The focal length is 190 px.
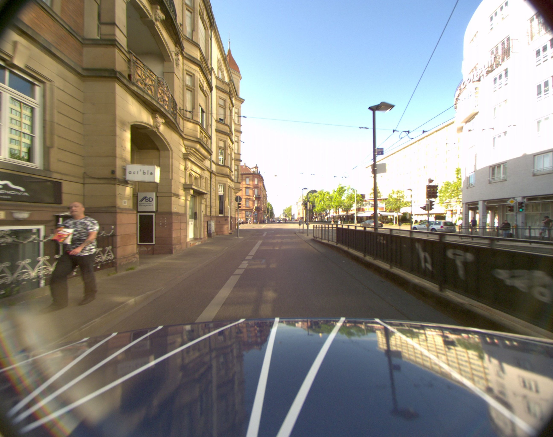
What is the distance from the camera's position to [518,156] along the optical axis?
1607cm

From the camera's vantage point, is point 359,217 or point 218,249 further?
point 359,217

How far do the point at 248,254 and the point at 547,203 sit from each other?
25.7 metres

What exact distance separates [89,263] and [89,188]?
3206mm

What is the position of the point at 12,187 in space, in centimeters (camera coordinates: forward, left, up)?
(400, 546, 69)

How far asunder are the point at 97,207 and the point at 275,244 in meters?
8.84

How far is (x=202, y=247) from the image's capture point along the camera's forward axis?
35.4ft

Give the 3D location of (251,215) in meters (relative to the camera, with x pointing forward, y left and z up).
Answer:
(63.64, 8.49, 1.61)

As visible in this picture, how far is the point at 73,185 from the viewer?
5.23 meters

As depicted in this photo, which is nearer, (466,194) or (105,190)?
(105,190)

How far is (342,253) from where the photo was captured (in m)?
7.63

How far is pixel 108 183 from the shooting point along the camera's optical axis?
541 centimetres

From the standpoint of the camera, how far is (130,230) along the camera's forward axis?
6010 mm

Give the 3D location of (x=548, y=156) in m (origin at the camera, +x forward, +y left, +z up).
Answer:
(14.40, -20.08, 4.77)

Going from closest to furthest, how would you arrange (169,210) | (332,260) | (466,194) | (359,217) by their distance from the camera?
(332,260)
(169,210)
(466,194)
(359,217)

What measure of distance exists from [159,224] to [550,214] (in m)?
29.0

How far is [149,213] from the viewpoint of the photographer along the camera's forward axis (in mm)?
8337

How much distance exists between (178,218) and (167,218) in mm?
546

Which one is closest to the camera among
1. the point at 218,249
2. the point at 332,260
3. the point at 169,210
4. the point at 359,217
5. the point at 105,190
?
the point at 105,190

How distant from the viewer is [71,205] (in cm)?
521

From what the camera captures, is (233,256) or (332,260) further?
(233,256)

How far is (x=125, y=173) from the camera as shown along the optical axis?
223 inches

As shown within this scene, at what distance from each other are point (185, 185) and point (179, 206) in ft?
3.87
